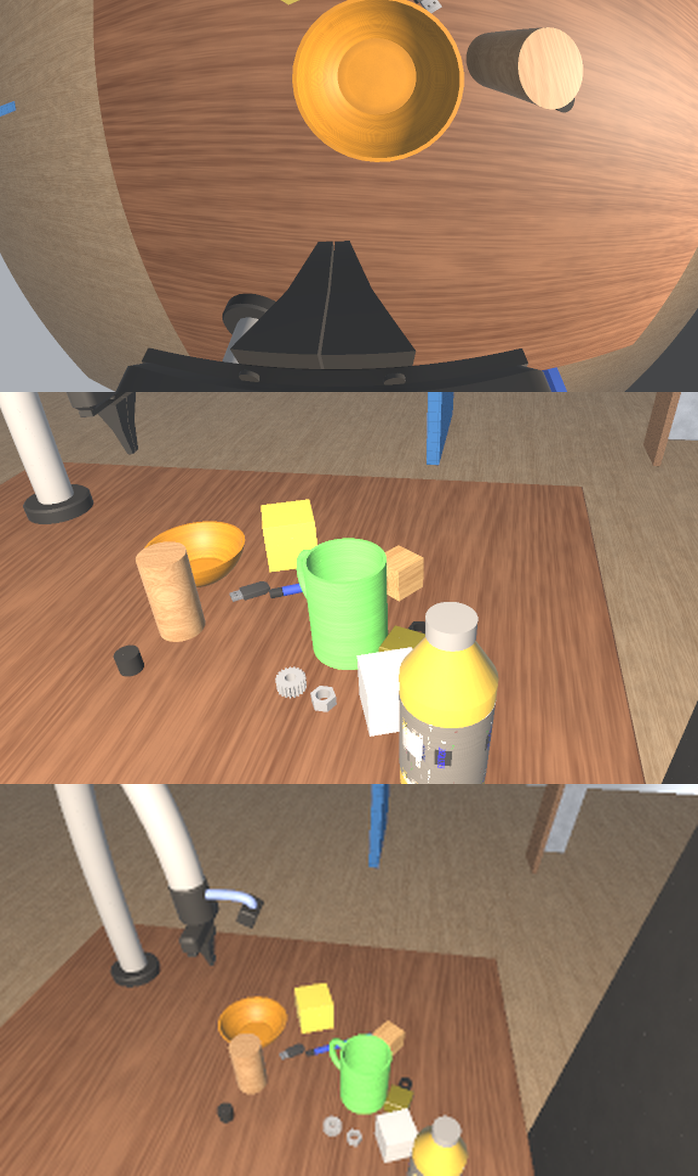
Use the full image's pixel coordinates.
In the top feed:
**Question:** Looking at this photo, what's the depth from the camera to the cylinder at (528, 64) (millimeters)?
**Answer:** I'd estimate 127 millimeters.

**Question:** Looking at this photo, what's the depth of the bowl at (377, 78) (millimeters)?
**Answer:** I'd estimate 215 millimeters.

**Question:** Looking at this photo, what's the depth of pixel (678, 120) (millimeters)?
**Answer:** I'd estimate 197 millimeters.

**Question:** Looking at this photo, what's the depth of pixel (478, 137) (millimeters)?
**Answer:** I'd estimate 234 millimeters.

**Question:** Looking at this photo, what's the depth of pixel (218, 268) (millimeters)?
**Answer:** I'd estimate 315 millimeters.

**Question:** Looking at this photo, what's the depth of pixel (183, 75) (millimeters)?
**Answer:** I'd estimate 219 millimeters.

